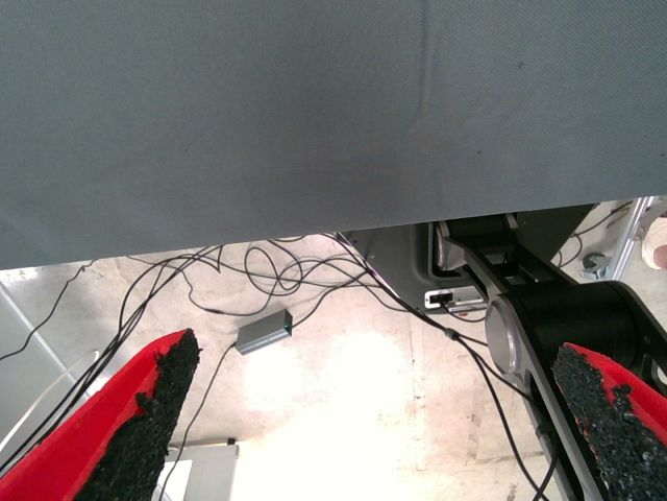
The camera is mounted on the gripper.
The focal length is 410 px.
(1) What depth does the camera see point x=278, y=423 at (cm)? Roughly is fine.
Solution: 183 cm.
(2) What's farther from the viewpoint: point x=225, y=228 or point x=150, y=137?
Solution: Point x=225, y=228.
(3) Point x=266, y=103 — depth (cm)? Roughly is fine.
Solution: 20 cm.
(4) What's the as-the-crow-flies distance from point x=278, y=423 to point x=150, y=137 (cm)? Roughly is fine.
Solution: 183 cm.
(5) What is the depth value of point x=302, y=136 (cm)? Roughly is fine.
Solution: 21 cm.
